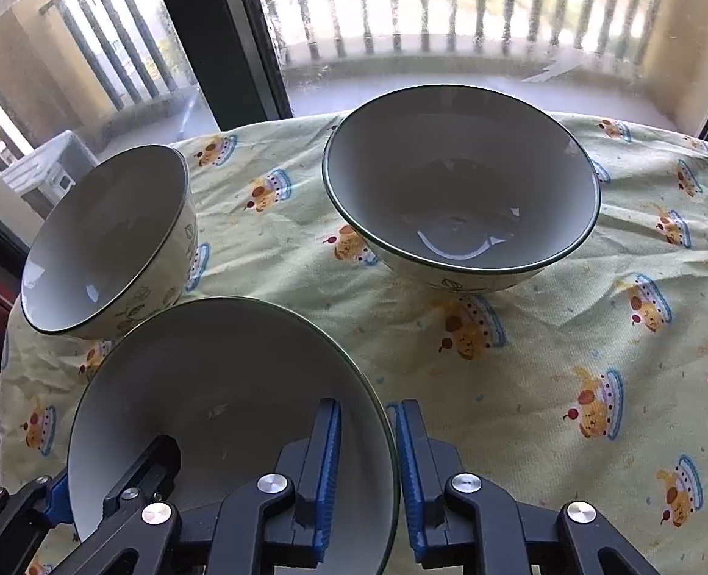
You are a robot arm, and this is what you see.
Between the pale yellow cloth at (x=644, y=278) and the surface at (x=145, y=532), the one that comes first in depth is the surface at (x=145, y=532).
Between the surface at (x=325, y=451) and the surface at (x=390, y=97), the one more in the foreground is the surface at (x=325, y=451).
The distance from the camera to the surface at (x=231, y=24) is 32 centimetres.
Weighing the surface at (x=594, y=269) against the surface at (x=564, y=420) for camera distance, the nearer is the surface at (x=564, y=420).
From the surface at (x=594, y=269) to the pale yellow cloth at (x=644, y=278) it is 4 centimetres.
Measured from the camera, the surface at (x=387, y=124) is 19 centimetres away.
